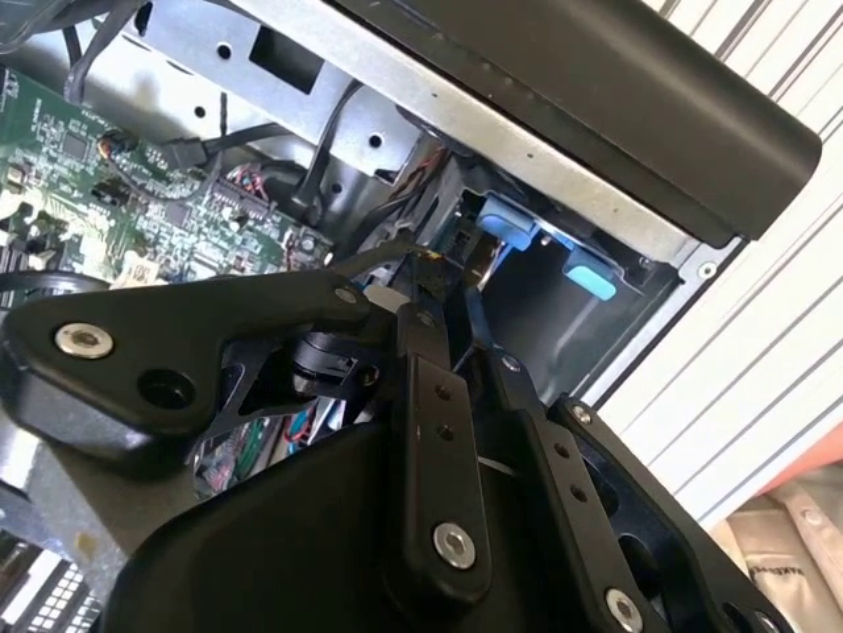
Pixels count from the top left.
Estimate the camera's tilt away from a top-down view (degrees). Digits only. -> 28
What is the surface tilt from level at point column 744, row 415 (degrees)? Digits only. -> 0
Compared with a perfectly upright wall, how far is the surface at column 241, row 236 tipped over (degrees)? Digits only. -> 89
